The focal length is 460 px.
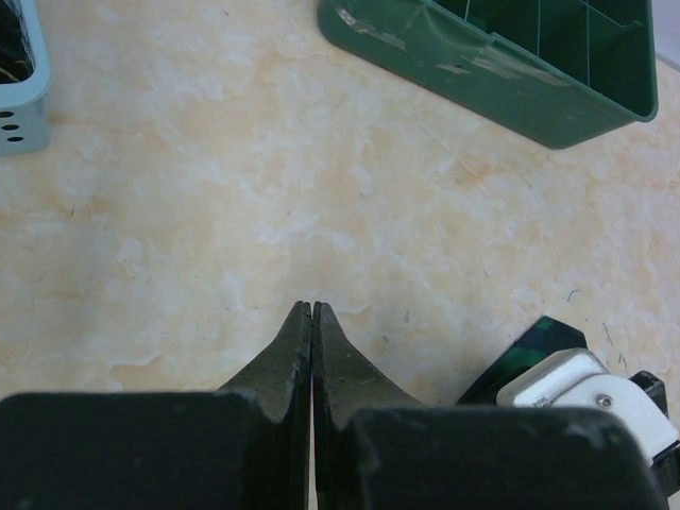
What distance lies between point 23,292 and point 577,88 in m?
0.42

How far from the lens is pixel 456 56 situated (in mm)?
361

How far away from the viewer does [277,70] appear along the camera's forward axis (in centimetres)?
34.7

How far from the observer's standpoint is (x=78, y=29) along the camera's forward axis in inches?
11.28

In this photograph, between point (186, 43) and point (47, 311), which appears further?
point (186, 43)

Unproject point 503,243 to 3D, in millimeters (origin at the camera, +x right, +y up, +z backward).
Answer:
(143, 10, -413)

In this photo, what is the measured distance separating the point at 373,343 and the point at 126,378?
16.6 cm

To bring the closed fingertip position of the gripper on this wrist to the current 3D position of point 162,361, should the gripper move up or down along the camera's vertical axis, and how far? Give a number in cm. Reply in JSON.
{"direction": "down", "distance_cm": 4.4}

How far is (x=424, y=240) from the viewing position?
374 mm

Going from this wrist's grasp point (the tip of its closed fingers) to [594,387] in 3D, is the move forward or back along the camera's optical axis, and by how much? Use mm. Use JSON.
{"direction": "forward", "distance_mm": 32}

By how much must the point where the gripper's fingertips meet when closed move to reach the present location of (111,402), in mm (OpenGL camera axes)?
(-8, 9, 116)

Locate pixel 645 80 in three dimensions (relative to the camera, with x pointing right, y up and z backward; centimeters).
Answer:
(27.1, 15.6, -42.2)

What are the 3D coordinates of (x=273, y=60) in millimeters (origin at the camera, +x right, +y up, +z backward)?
(-51, 150, -348)

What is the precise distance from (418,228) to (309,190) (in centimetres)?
9.6

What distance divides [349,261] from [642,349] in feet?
1.08

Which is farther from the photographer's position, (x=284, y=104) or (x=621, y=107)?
(x=621, y=107)

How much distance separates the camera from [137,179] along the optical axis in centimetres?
28.3

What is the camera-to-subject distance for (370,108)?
0.38m

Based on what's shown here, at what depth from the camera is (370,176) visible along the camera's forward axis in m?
0.36

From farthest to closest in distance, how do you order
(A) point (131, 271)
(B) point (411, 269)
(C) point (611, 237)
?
(C) point (611, 237), (B) point (411, 269), (A) point (131, 271)

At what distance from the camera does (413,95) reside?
1.329 feet

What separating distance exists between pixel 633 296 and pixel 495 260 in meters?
0.18

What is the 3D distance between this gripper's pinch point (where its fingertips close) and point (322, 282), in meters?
0.18

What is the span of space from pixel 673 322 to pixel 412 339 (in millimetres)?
330

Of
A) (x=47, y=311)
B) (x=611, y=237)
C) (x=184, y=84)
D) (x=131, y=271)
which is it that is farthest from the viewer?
(x=611, y=237)

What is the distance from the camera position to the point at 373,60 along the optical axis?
38.4cm

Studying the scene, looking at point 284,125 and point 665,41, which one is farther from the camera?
point 665,41
